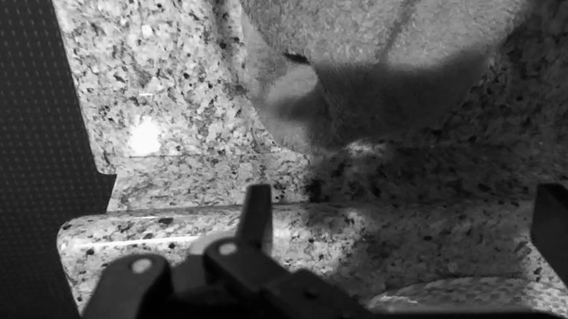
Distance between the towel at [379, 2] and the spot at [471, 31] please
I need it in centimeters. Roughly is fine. 7cm
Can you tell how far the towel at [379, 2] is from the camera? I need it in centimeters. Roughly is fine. 24cm
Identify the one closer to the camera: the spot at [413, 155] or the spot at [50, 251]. the spot at [413, 155]
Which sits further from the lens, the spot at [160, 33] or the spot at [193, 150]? the spot at [193, 150]
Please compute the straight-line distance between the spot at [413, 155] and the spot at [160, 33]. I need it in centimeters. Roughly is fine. 26cm
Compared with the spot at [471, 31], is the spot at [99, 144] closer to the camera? no
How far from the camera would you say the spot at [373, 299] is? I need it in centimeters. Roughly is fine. 42cm
